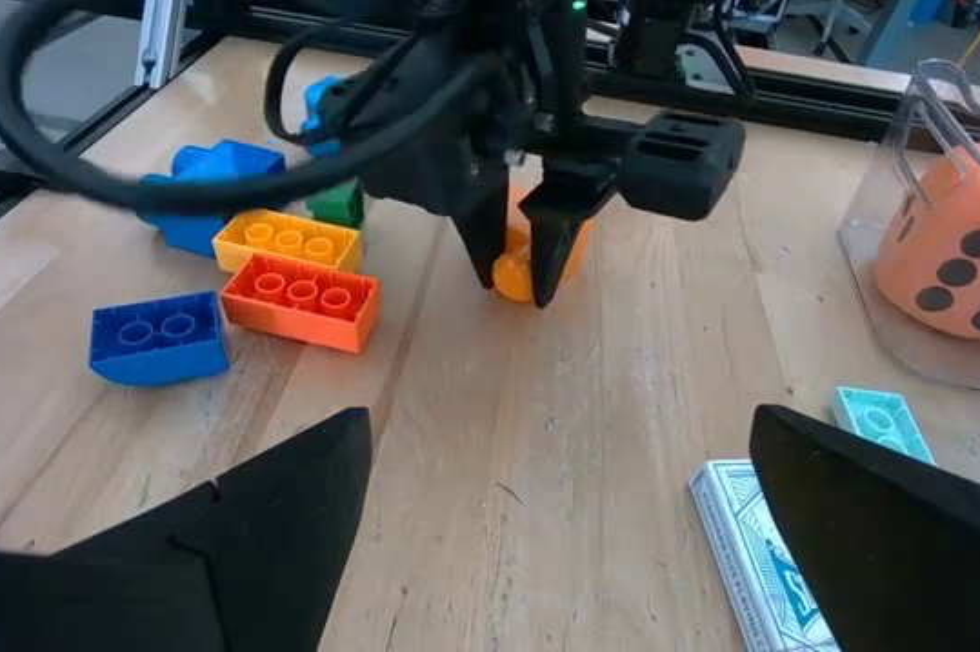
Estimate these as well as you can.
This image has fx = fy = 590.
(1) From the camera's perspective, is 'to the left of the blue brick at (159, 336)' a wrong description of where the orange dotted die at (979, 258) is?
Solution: yes
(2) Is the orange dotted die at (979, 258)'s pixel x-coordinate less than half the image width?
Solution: no
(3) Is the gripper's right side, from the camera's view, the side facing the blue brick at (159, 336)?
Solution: no
